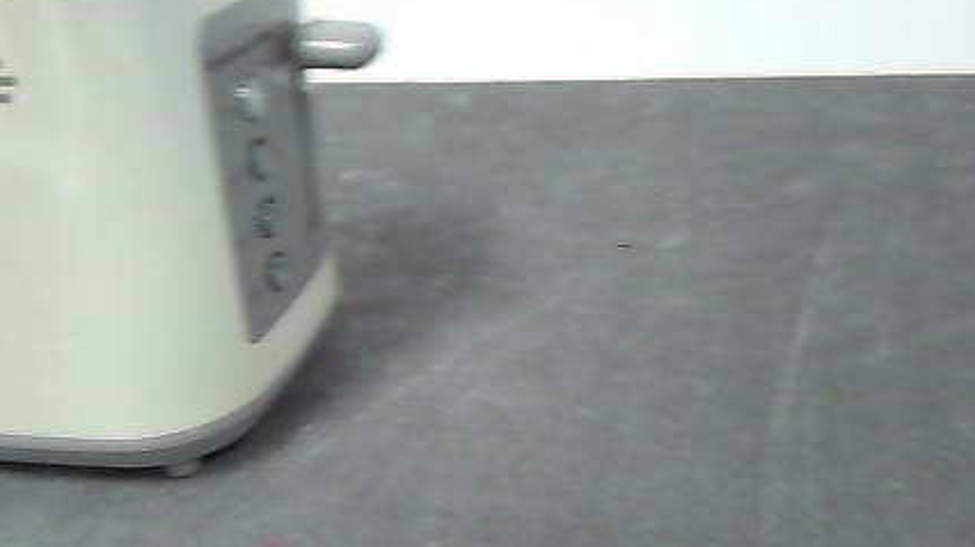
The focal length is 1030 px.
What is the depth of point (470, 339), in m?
0.441
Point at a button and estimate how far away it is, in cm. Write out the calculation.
Pixel: (335, 44)
Endpoints: (296, 45), (383, 45)
Span in pixels = 383 - 296 = 87 px
Physical span ≈ 3.0 cm
Depth = focal length · physical span / span in pixels = 1030 · 3.0 / 87 = 35.5 cm
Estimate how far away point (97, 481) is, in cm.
37.4
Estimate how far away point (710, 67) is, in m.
0.719
